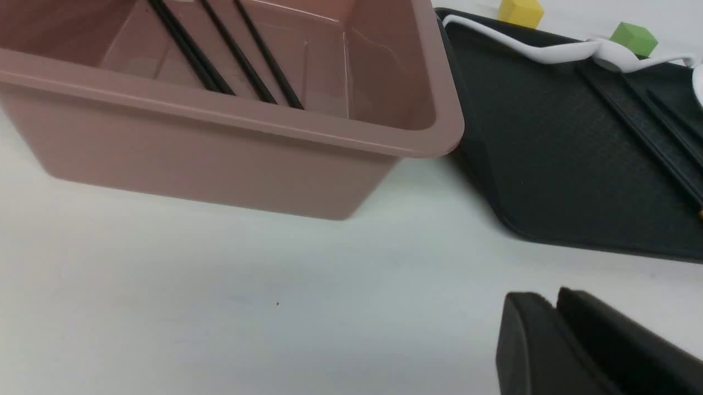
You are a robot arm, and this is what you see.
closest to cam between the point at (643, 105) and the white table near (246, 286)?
The white table near (246, 286) is closer.

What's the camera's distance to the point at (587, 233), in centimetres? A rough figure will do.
Roughly 34 cm.

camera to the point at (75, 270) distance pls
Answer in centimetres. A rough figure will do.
The camera is 23 cm from the point at (75, 270).

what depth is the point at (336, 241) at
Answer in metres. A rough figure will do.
About 0.28 m.

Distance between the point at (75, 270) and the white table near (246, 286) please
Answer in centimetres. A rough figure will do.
Somewhere around 8 cm.

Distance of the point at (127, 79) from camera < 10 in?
Yes.

